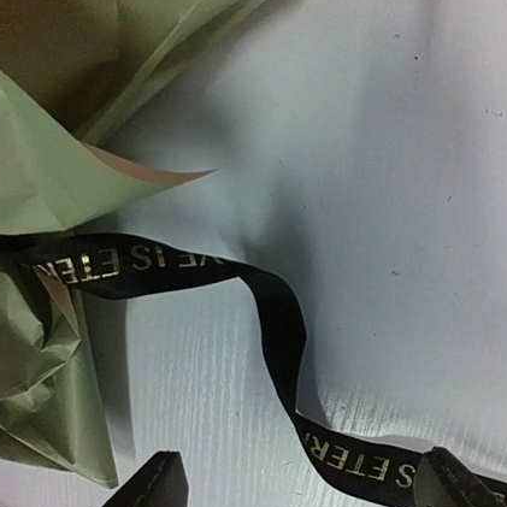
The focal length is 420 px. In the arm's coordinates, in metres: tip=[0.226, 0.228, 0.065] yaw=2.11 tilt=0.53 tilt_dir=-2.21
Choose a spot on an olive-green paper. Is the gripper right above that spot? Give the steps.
Olive-green paper: at (39, 64)
Going straight down, the gripper lands at: (343, 394)
Gap right in the picture ≈ -0.101 m
Gap up in the picture ≈ 0.127 m
Picture right, in the arm's axes = (cos(yaw), sin(yaw)) = (cos(2.11), sin(2.11)) = (-0.513, 0.858)
Picture up, in the arm's axes = (-sin(yaw), cos(yaw)) = (-0.858, -0.513)
Move = gap right × picture right + gap up × picture up = -0.101 × (-0.513, 0.858) + 0.127 × (-0.858, -0.513) = (-0.057, -0.152) m
Target = tip + move = (0.226, 0.228) + (-0.057, -0.152) = (0.169, 0.076) m
Distance to move = √((-0.057)² + (-0.152)²) = 0.162 m
Lined up (within 0.02 m)? 0.162 ≥ 0.02, so no
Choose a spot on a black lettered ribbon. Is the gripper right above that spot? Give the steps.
Black lettered ribbon: at (113, 266)
Going straight down, the gripper lands at: (343, 394)
Gap right in the picture ≈ -0.069 m
Gap up in the picture ≈ 0.052 m
Picture right, in the arm's axes = (cos(yaw), sin(yaw)) = (cos(2.11), sin(2.11)) = (-0.513, 0.858)
Picture up, in the arm's axes = (-sin(yaw), cos(yaw)) = (-0.858, -0.513)
Move = gap right × picture right + gap up × picture up = -0.069 × (-0.513, 0.858) + 0.052 × (-0.858, -0.513) = (-0.009, -0.086) m
Target = tip + move = (0.226, 0.228) + (-0.009, -0.086) = (0.217, 0.142) m
Distance to move = √((-0.009)² + (-0.086)²) = 0.086 m
Lined up (within 0.02 m)? 0.086 ≥ 0.02, so no
